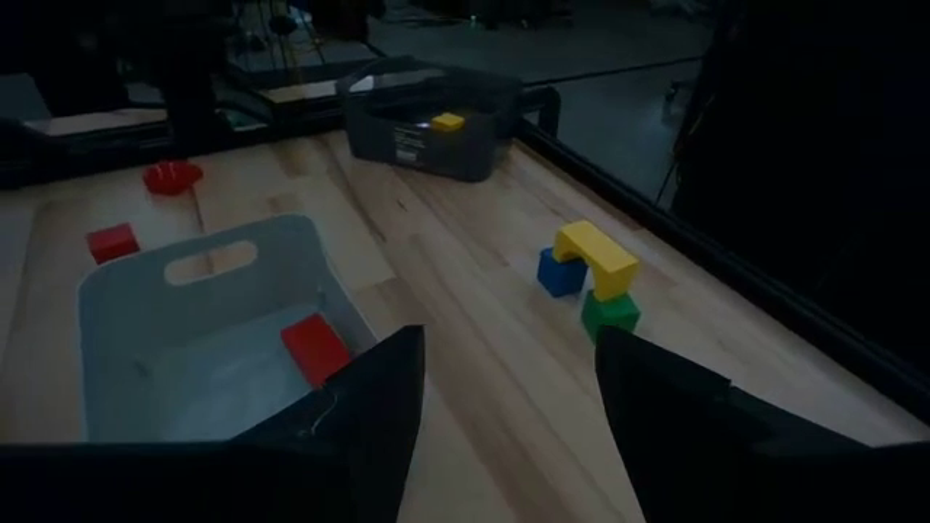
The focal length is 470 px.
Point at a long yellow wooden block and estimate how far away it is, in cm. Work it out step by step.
Pixel: (583, 241)
Endpoints: (563, 227), (626, 289)
Apparent span = √((626 - 563)² + (289 - 227)²) = 88 px
Actual span ≈ 6.7 cm
Depth = focal length · actual span / apparent span = 470 · 6.7 / 88 = 35.8 cm
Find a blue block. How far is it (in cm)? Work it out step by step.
Pixel: (560, 276)
Endpoints: (538, 268), (583, 283)
Apparent span = √((583 - 538)² + (283 - 268)²) = 47 px
Actual span ≈ 3.8 cm
Depth = focal length · actual span / apparent span = 470 · 3.8 / 47 = 38.0 cm
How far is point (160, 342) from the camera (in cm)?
31.9
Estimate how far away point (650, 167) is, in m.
2.471
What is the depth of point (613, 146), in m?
2.662
